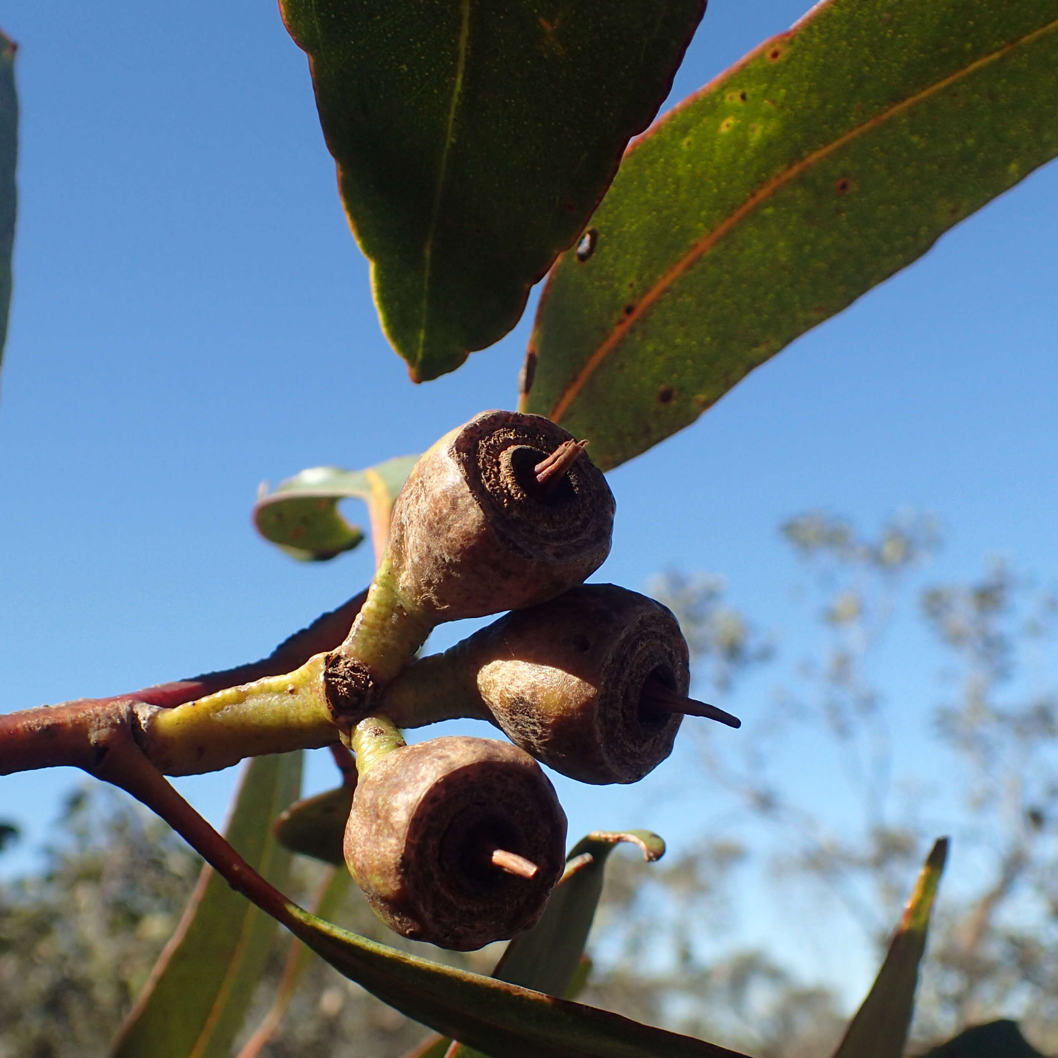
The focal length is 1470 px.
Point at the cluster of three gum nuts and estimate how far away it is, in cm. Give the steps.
Location: (509, 672)
Endpoints: (446, 946), (541, 418)
Apparent size = √((541 - 446)² + (946 - 418)²) = 536 px
Actual size ≈ 3.4 cm
Depth = focal length × actual size / apparent size = 1470 × 3.4 / 536 = 9.3 cm
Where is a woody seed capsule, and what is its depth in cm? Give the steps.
Location: (456, 841)
Endpoints: (354, 802), (558, 878)
Apparent size = √((558 - 354)² + (878 - 802)²) = 218 px
Actual size ≈ 1.3 cm
Depth = focal length × actual size / apparent size = 1470 × 1.3 / 218 = 8.8 cm
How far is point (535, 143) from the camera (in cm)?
10.6
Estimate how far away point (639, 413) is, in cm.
12.8
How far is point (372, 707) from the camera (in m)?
0.100
